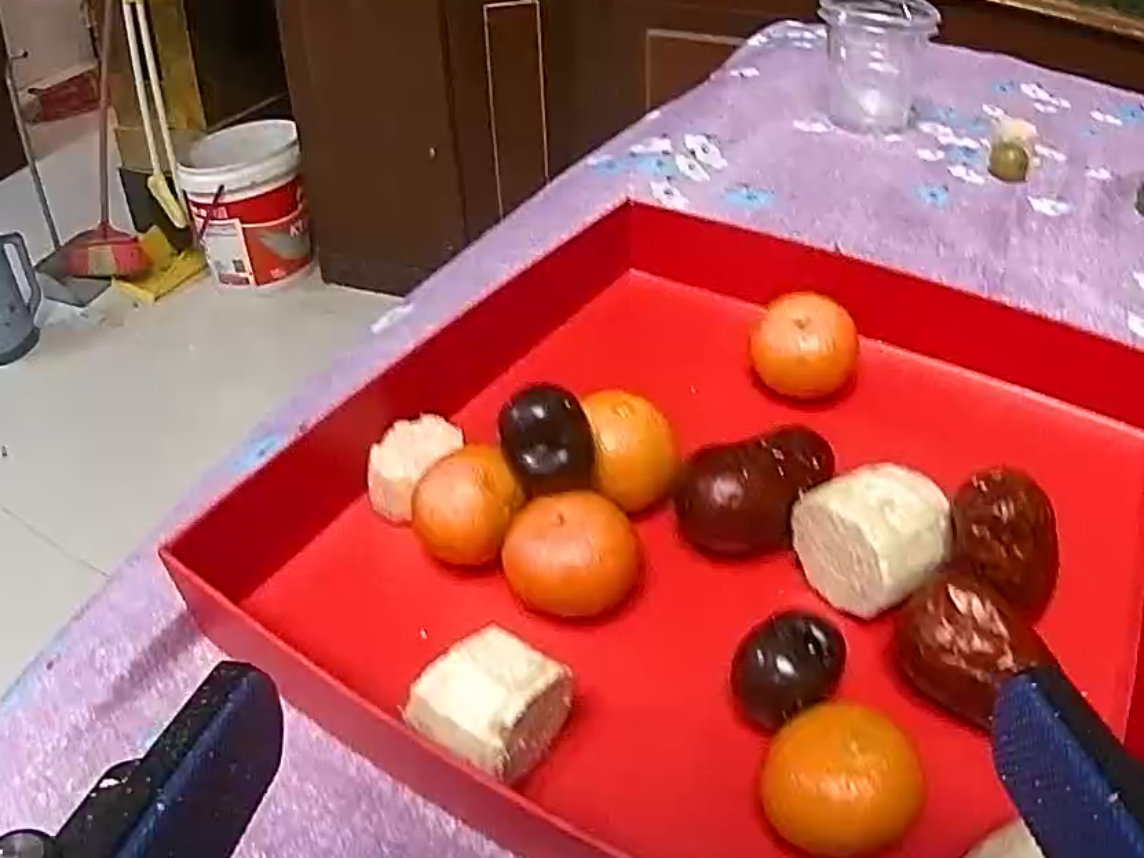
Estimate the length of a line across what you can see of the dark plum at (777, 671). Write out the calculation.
Real size ~ 2.9 cm
Edges: (736, 698), (841, 632)
Size in the image = sqrt((841 - 736)**2 + (698 - 632)**2) = 124 px
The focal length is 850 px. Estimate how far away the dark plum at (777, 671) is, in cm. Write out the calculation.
Distance from the camera = focal length * real size / size in the image = 850 * 2.9 / 124 = 19.9 cm
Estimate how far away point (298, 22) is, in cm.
144.0
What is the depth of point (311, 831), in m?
0.166
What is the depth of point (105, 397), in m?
1.534
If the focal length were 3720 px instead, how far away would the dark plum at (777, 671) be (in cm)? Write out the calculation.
Distance from the camera = focal length * real size / size in the image = 3720 * 2.9 / 124 = 87.0 cm
